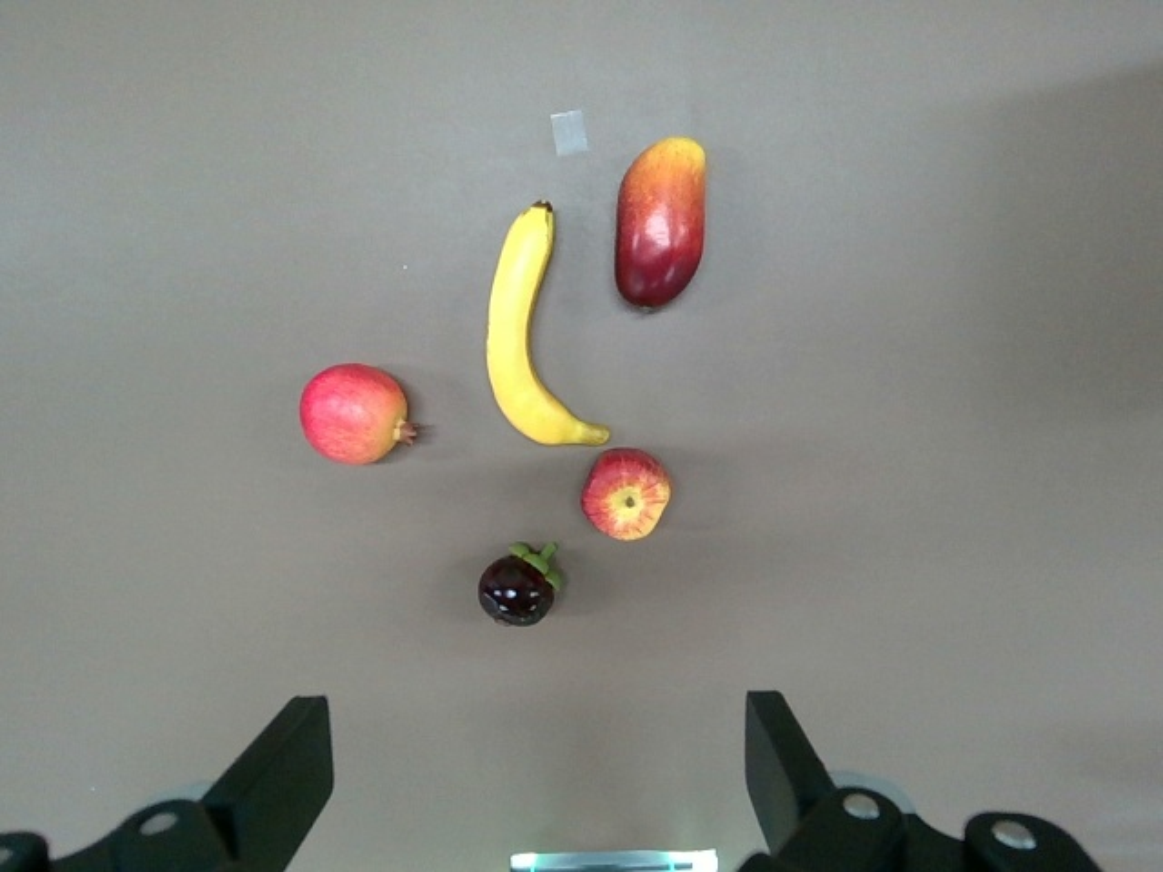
How wide must the gripper open to fit around the small red apple at (x=627, y=485)? A rough figure will do. Tell me briefly.
Answer:
Measured across, the small red apple at (x=627, y=485) comes to 6 cm.
Camera distance of the small red apple at (x=627, y=485)? A rough figure will do. Tell me briefly.
Answer:
Measured from the camera, the small red apple at (x=627, y=485) is 52 cm away.
In this picture, how far from the camera is the banana? A rough figure will do. Tell me briefly.
Answer:
The banana has a depth from the camera of 54 cm.
